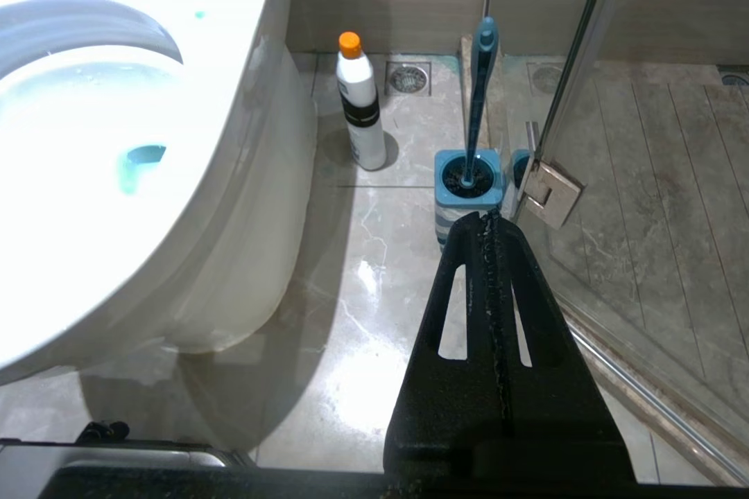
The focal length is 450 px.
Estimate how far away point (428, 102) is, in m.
0.92
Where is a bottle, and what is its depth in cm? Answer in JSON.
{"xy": [356, 84], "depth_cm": 66.3}
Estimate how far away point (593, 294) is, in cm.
59.6
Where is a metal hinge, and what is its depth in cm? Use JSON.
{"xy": [551, 191], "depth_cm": 48.6}
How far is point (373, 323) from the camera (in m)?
0.72
